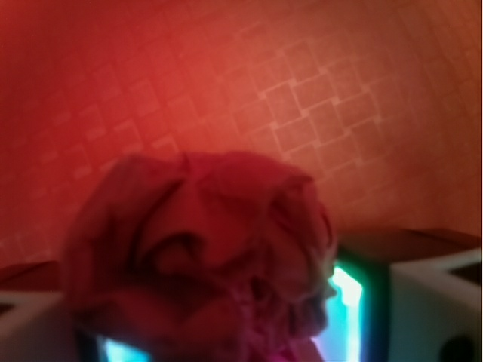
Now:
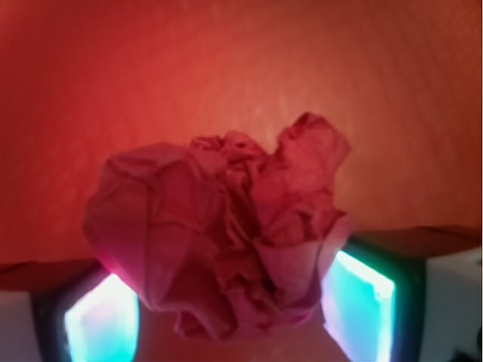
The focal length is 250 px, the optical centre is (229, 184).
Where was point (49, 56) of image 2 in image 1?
out of view
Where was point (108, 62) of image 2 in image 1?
out of view
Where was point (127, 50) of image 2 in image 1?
out of view
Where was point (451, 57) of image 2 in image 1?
out of view
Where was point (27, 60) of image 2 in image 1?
out of view
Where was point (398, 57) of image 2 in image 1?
out of view
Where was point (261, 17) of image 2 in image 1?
out of view
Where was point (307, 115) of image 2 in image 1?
moved
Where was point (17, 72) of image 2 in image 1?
out of view
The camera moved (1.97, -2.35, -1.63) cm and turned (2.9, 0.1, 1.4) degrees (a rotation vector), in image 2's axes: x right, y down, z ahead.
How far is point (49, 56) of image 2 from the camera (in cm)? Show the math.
In image 1: out of view, so can't triangulate
Estimated depth: about 8.7 cm
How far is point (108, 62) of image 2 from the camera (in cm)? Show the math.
In image 1: out of view, so can't triangulate
Estimated depth: about 8.6 cm
